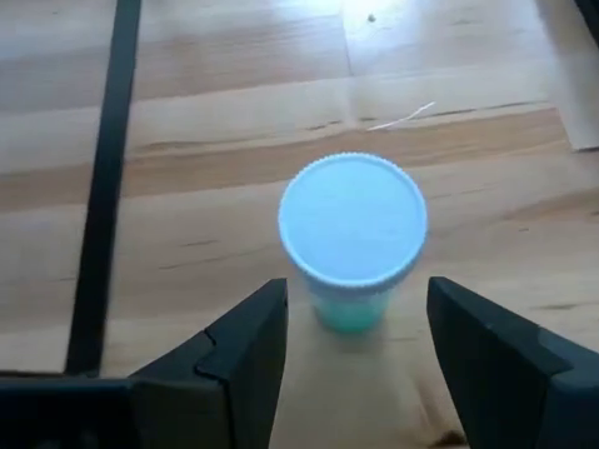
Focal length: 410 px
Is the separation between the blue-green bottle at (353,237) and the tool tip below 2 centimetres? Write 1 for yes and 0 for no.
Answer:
0
